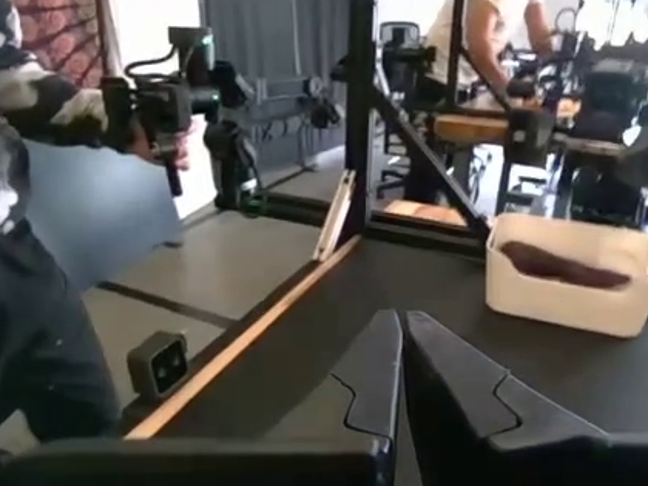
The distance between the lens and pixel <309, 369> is 52.6 cm.
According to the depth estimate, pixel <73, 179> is 209.3 cm from the camera.
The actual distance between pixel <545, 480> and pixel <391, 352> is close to 4.2 cm.
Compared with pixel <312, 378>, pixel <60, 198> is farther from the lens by 153.9 cm.
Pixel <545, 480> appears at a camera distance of 4.1 cm.
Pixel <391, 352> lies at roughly 8.2 cm from the camera.
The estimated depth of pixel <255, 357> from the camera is 55.1 cm.
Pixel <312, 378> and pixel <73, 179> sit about 190.3 cm from each other.
